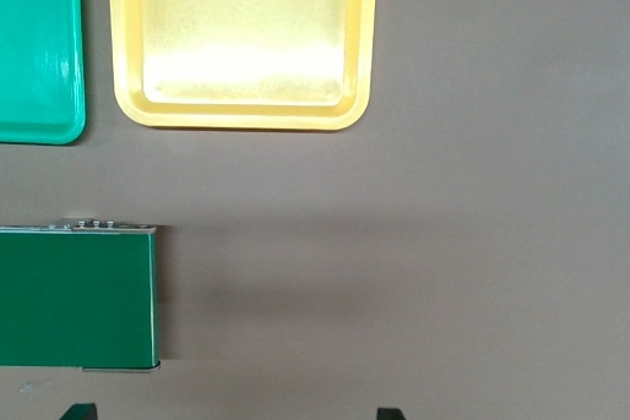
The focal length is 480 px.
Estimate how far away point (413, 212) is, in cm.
55.0
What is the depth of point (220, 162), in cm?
53.3
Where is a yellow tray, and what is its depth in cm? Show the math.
Position in the image: (238, 39)
Endpoints: (113, 40), (371, 40)
Apparent span = 371 - 113 = 258 px
Physical span: about 26.5 cm
Distance = focal length * physical span / apparent span = 480 * 26.5 / 258 = 49.3 cm
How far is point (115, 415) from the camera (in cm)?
60.4
